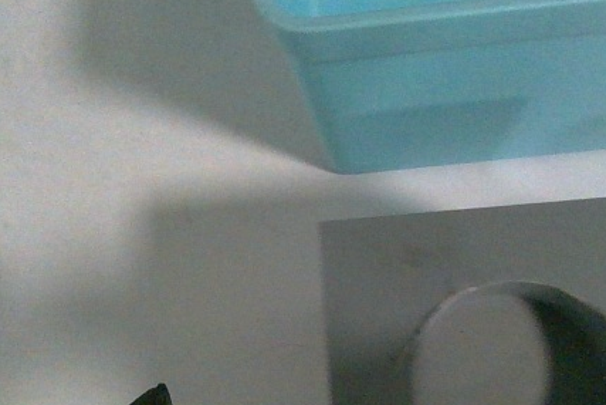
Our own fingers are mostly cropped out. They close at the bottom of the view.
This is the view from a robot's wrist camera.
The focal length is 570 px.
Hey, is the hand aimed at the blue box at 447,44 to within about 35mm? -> No
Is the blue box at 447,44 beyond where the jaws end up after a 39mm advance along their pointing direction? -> Yes
